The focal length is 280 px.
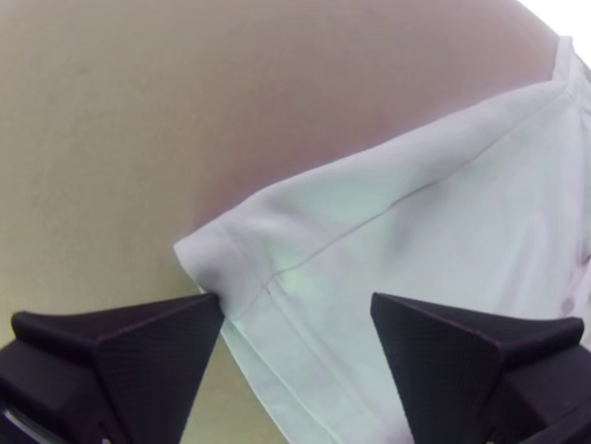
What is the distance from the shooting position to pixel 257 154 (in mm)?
123

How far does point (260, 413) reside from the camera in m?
0.12

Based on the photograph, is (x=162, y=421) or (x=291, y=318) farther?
(x=291, y=318)

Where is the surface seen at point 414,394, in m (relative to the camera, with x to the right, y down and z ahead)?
(0.035, 0.051, 0.067)

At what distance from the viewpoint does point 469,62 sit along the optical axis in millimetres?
153

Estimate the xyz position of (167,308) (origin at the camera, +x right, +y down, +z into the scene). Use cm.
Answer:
(-3.6, 2.4, 7.1)

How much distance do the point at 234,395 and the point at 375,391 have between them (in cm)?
7.5

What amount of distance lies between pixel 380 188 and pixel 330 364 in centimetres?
8.8

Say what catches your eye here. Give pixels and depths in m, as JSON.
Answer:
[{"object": "cloth", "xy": [415, 239], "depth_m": 0.136}]

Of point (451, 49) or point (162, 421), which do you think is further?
point (451, 49)

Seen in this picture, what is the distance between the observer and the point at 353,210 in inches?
4.90

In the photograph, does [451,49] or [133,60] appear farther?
[451,49]

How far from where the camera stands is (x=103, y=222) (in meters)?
0.11

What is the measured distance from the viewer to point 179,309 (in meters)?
0.07

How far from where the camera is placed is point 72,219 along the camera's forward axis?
0.10 m

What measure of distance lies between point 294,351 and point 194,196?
3.25 inches

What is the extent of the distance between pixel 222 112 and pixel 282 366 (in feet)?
0.40

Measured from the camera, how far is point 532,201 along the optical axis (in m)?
0.16
